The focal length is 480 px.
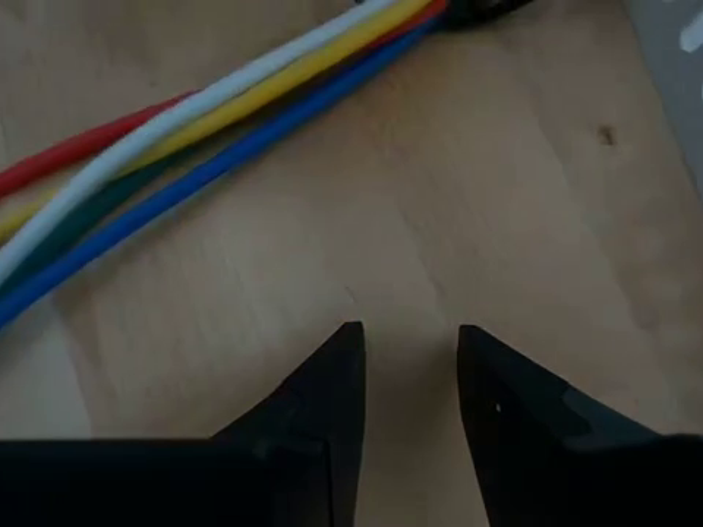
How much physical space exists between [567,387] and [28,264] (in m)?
0.121

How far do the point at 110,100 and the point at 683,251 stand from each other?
156 mm

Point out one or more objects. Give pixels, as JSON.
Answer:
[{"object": "cables", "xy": [138, 176]}]

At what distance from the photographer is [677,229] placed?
12.3 cm

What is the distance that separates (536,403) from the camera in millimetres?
67

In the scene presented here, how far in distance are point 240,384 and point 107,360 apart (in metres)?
0.033

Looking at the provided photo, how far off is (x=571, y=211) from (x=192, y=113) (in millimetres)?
99

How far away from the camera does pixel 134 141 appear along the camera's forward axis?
113mm

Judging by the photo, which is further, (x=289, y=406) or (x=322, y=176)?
(x=322, y=176)

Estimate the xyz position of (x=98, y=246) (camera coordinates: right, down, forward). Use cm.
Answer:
(-6.1, -0.4, 11.5)

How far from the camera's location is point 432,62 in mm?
131

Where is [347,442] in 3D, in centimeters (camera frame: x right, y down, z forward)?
(-0.1, 2.9, 7.7)

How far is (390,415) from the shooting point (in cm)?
11.4

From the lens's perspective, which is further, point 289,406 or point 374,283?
point 374,283

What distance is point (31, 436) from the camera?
11.3 cm

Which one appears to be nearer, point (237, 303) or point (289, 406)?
point (289, 406)

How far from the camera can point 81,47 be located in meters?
0.131

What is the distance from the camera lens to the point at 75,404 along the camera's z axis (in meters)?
0.114
